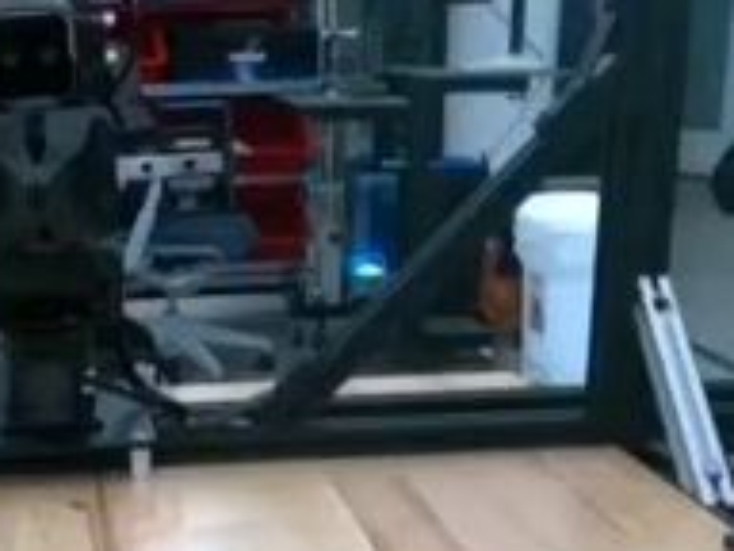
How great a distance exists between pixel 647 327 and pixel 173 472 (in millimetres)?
301

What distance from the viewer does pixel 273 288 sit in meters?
4.286

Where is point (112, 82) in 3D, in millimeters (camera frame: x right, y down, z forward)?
(-129, -97, 631)

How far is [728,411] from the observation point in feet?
2.746

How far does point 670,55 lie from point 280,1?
11.993 feet

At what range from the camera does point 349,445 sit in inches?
30.98

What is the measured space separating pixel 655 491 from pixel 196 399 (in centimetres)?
29.2

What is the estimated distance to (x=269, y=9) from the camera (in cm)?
432.6

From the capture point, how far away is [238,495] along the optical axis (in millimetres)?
707

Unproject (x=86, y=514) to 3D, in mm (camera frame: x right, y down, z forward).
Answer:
(-156, 132, 668)

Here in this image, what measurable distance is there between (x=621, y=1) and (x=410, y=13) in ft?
12.263

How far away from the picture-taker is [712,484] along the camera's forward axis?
73.3 cm

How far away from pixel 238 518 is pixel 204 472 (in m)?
0.077

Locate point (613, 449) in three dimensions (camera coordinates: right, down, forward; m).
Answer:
(0.153, 0.112, 0.817)

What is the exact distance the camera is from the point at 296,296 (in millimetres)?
4249

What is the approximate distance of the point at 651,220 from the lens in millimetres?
797

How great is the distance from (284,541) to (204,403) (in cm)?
18.6

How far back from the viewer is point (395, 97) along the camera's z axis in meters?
4.245
